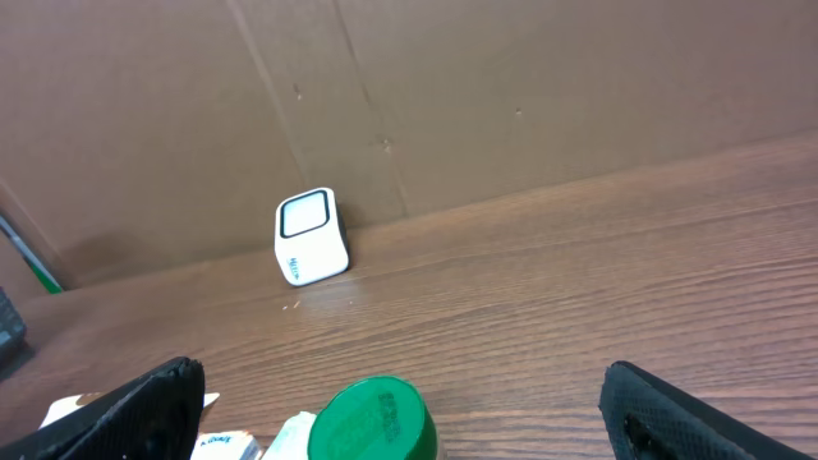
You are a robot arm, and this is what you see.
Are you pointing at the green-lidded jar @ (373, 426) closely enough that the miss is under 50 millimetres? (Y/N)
N.
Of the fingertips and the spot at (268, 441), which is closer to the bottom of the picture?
The spot at (268, 441).
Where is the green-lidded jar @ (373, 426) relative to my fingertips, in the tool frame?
17 millimetres to the left, 115 millimetres down and 83 millimetres forward.
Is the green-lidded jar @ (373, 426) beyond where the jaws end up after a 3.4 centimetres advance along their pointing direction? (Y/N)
Y.
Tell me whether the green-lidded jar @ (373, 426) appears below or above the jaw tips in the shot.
Below.
